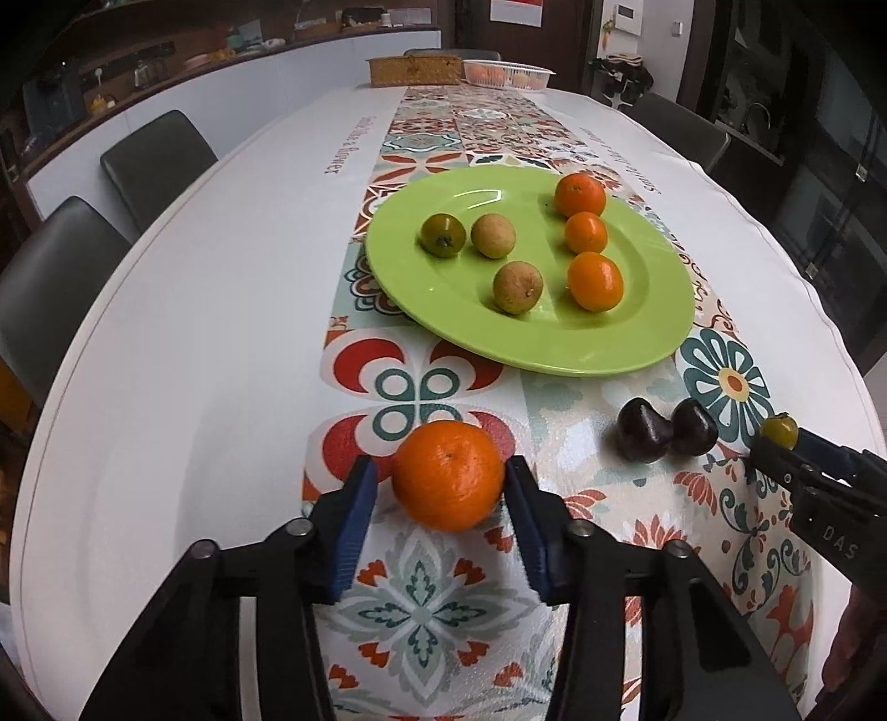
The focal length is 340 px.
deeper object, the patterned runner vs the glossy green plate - The glossy green plate
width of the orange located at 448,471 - 0.037 m
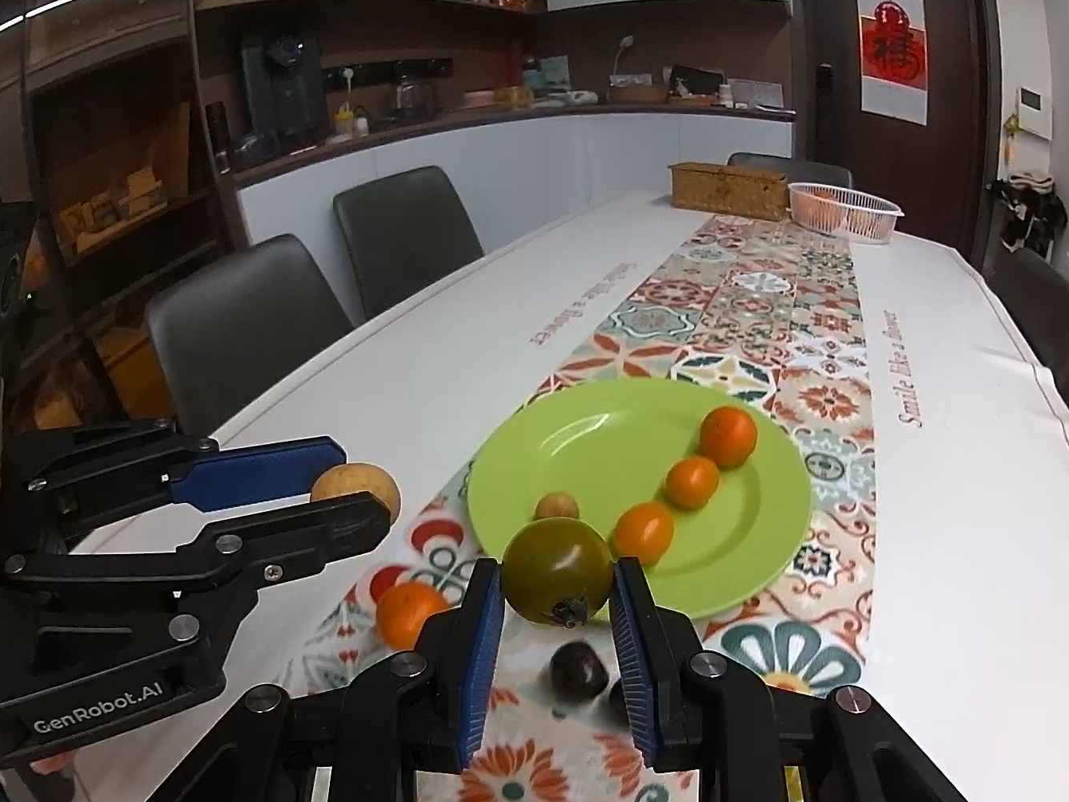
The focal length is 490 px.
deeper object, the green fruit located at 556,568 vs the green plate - The green plate
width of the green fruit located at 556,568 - 0.026 m
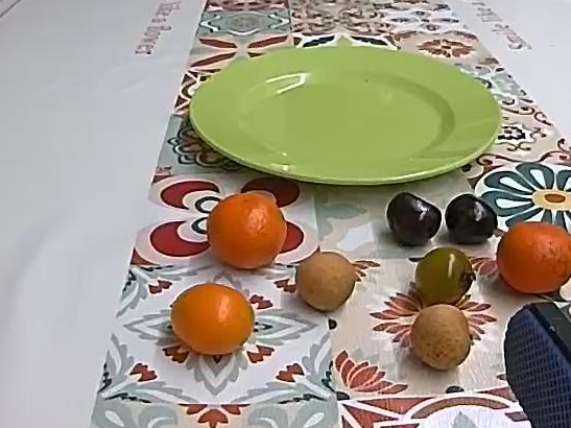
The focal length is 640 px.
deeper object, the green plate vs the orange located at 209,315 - The green plate
